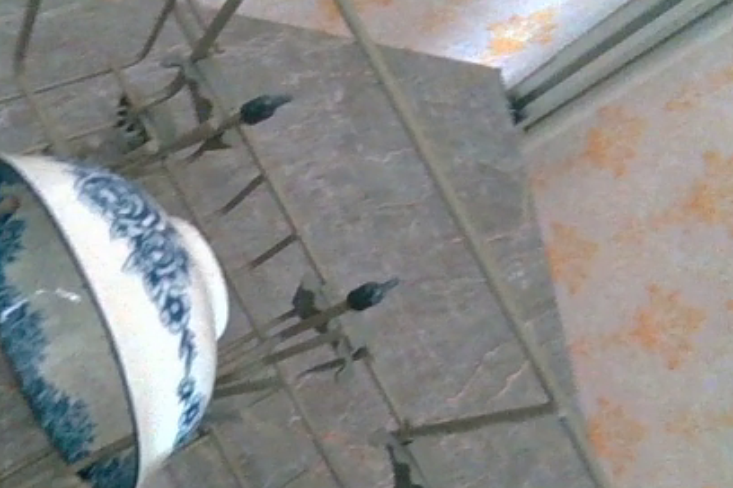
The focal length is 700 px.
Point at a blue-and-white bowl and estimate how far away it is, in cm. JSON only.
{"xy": [106, 300], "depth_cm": 17.9}
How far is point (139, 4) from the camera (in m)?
0.395
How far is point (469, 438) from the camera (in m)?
0.424
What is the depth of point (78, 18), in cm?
37.4
